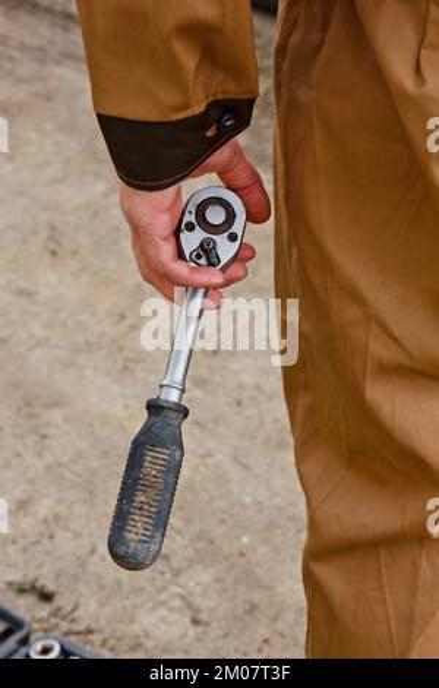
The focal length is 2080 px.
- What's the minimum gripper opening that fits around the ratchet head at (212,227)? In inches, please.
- about 1.6 inches
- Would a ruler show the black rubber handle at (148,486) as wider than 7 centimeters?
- no
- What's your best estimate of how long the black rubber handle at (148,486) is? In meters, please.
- about 0.106 meters
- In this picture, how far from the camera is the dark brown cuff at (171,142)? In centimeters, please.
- about 131.2 centimeters
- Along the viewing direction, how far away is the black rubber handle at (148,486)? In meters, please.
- about 1.282 meters
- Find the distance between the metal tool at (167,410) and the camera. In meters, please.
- about 1.307 meters
